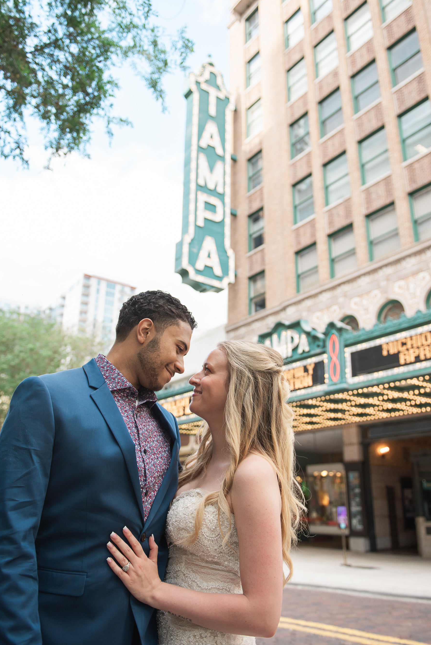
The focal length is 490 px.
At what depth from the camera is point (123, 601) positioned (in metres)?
2.03

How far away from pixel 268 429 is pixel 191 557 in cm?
74

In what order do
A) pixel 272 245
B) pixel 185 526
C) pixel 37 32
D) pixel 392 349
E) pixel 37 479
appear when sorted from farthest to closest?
1. pixel 272 245
2. pixel 392 349
3. pixel 37 32
4. pixel 185 526
5. pixel 37 479

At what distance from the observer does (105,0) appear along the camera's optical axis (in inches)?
261

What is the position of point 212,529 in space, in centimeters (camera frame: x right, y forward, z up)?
(-2, 233, -96)

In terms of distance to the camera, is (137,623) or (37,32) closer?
(137,623)

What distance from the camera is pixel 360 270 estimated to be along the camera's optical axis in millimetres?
16647

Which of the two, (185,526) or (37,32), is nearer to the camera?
(185,526)

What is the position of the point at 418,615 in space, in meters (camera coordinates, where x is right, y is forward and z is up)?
(3.20, 7.97, -4.63)

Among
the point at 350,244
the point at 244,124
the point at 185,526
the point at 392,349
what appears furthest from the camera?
the point at 244,124

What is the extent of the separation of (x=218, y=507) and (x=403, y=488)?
1988cm

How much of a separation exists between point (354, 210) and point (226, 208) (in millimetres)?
5405

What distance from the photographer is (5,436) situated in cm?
190

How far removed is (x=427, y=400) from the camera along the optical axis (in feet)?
45.3

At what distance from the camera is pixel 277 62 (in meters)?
23.7

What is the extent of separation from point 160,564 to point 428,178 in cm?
1583

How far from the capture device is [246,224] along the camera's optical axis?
23459 millimetres

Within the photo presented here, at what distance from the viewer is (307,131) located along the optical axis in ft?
69.5

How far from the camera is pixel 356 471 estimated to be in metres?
18.6

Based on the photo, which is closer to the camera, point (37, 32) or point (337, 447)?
point (37, 32)

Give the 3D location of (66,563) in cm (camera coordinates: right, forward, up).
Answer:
(-58, 192, -93)

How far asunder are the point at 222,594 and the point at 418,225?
1567 cm

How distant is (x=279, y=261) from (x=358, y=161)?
503cm
